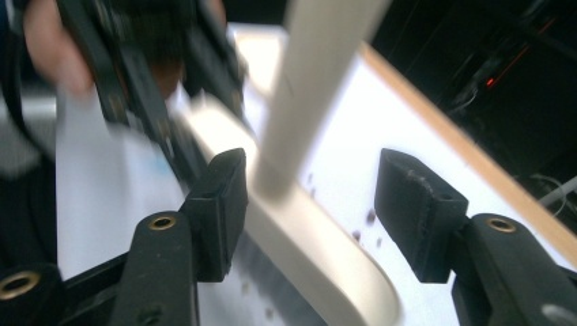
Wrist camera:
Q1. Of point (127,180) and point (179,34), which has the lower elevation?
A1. Point (127,180) is lower.

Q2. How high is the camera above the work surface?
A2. It's 9.4 inches up.

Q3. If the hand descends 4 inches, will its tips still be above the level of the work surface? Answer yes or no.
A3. yes

